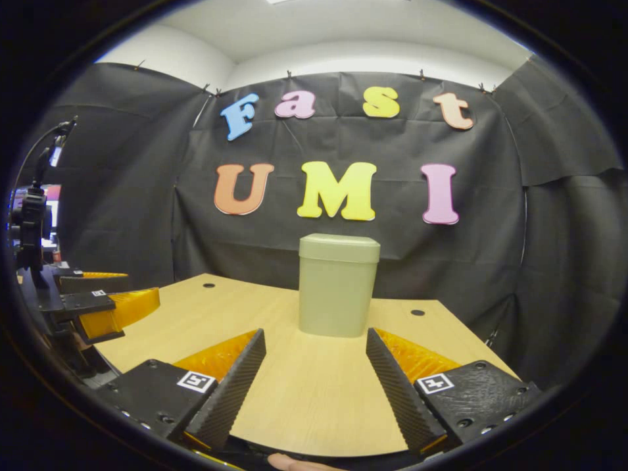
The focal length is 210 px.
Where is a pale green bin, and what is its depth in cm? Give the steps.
Pixel: (339, 258)
Edge pixels: (299, 282), (372, 288)
Size in the image = √((372 − 299)² + (288 − 282)²) = 73 px
Actual size ≈ 18.8 cm
Distance from the camera = focal length × actual size ÷ size in the image = 210 × 18.8 ÷ 73 = 54.1 cm
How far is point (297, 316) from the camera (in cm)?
65.3
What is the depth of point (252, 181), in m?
0.983
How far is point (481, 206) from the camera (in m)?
0.731
